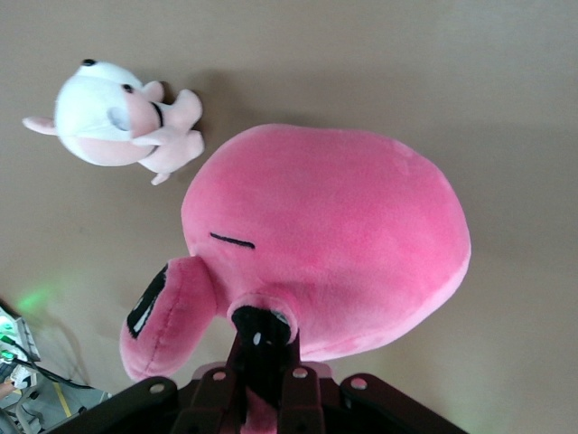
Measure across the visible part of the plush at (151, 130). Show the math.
Physical size ≈ 18.4 cm
Endpoints: (57, 98), (203, 148)
Size in pixels = √((203 − 57)² + (148 − 98)²) = 154 px
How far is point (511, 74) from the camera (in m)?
0.363
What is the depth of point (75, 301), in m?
0.786
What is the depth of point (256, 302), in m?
0.145
